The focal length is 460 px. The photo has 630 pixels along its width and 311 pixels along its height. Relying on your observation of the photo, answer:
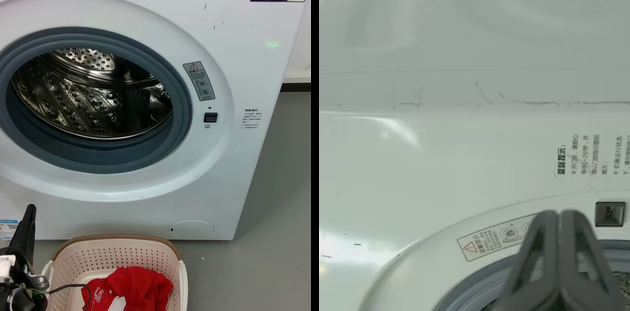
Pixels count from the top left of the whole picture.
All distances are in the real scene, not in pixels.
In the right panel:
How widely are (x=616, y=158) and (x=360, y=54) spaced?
0.656 ft

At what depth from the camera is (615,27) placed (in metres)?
0.38

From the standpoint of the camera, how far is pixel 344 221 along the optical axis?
345 mm

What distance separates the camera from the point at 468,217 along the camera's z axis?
1.067ft

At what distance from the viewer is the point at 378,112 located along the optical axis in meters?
0.29

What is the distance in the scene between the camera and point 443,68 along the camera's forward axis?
12.98 inches

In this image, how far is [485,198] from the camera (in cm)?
31.4

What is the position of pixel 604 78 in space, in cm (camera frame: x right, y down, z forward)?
(8.4, -5.1, 29.5)

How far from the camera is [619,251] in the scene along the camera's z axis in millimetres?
345

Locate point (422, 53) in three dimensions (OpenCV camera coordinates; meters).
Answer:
(-0.036, -0.073, 0.353)

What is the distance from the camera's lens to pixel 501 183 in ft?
1.00

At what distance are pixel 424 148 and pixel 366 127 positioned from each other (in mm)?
36

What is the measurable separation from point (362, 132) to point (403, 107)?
0.103 ft

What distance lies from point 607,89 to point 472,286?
0.21 m

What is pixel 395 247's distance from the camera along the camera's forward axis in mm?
352

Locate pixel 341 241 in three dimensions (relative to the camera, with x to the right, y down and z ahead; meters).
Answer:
(-0.097, 0.064, 0.358)

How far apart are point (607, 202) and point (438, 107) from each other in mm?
137
